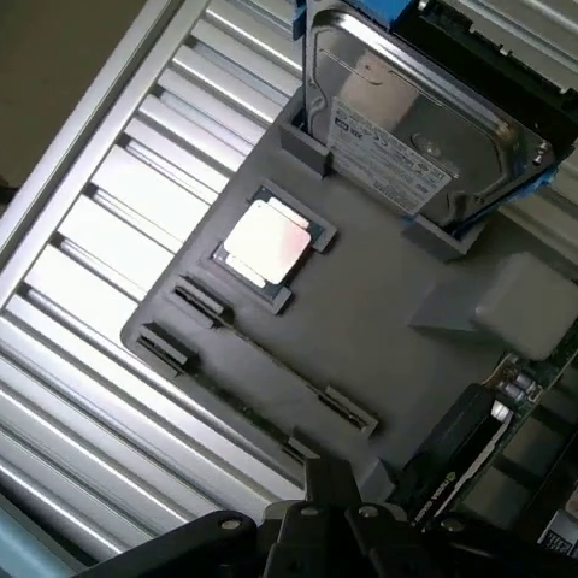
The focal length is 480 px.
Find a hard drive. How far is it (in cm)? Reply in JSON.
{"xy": [418, 119], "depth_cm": 17.6}
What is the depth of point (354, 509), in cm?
11.0
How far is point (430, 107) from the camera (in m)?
0.17
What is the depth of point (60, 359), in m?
0.31
